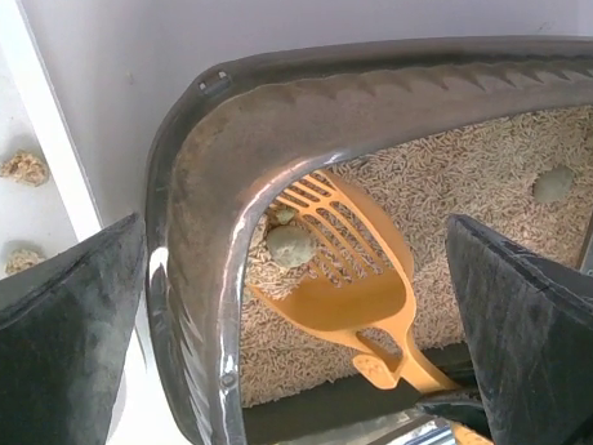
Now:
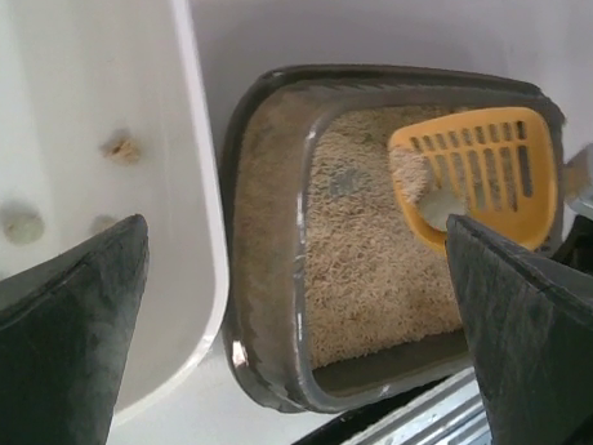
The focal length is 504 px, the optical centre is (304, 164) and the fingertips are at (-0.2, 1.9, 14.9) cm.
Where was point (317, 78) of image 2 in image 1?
[292, 76]
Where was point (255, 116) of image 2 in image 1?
[186, 147]
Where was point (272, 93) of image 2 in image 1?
[211, 111]
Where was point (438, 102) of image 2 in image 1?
[483, 118]
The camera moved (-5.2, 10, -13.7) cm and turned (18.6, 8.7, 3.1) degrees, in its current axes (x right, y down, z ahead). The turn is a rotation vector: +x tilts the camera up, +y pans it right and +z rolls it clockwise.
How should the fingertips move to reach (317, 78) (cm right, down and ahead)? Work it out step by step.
Match in image 1: (292, 76)
Lens distortion: small
Corrected for the turn = (292, 76) rotated by (-18.6, -8.7, -3.1) degrees = (214, 244)
Shift in y = 244 - 78 = 166 px
Pixels from centre = 244 - 164 = 80 px
Depth = (focal length · move down - pixels from centre · move ahead) / shift = (504 · 10 - 80 · (-13.7)) / 166 = (5040 - (-1096)) / 166 = 6136 / 166 = 37.0 cm
Right of the camera = (x - centre x) · depth / focal length = (317 - 304) · 37.0 / 504 = 1.0 cm
Down from the camera = (y - centre y) · depth / focal length = (78 - 164) · 37.0 / 504 = -6.3 cm
From the fingertips = (right, down, depth) - fingertips = (1.0, -6.3, 37.0) - (-0.2, 1.9, 14.9) = (1.2, -8.2, 22.1) cm
Between the fingers? no
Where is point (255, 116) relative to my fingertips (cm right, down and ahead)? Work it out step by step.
Match in image 1: (186, 147)
Lens distortion: small
Corrected for the turn = (186, 147) rotated by (-18.6, -8.7, -3.1) degrees = (97, 328)
Shift in y = 328 - 116 = 212 px
Pixels from centre = 328 - 164 = 164 px
Depth = (focal length · move down - pixels from centre · move ahead) / shift = (504 · 10 - 164 · (-13.7)) / 212 = (5040 - (-2246.8)) / 212 = 7286.8 / 212 = 34.4 cm
Right of the camera = (x - centre x) · depth / focal length = (255 - 304) · 34.4 / 504 = -3.3 cm
Down from the camera = (y - centre y) · depth / focal length = (116 - 164) · 34.4 / 504 = -3.3 cm
From the fingertips = (right, down, depth) - fingertips = (-3.3, -3.3, 34.4) - (-0.2, 1.9, 14.9) = (-3.1, -5.2, 19.5) cm
Between the fingers? no
